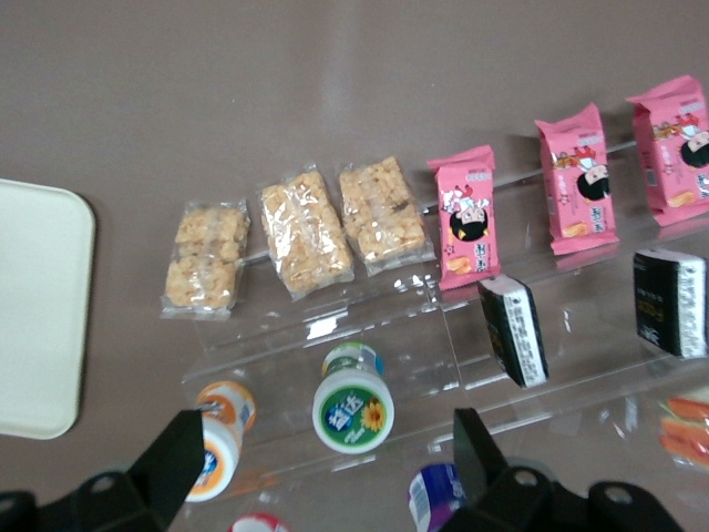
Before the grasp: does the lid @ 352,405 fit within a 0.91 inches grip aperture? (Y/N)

N

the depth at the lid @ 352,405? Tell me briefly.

Measured from the camera, the lid @ 352,405 is 11.2 inches away.

